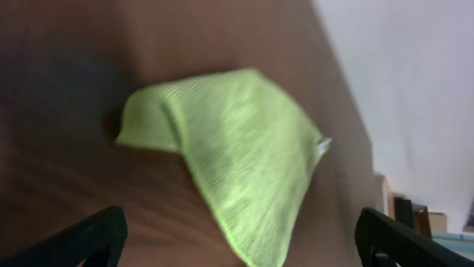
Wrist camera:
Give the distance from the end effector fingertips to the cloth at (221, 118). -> 10.3 centimeters
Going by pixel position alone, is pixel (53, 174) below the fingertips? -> no
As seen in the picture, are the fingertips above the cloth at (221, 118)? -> no
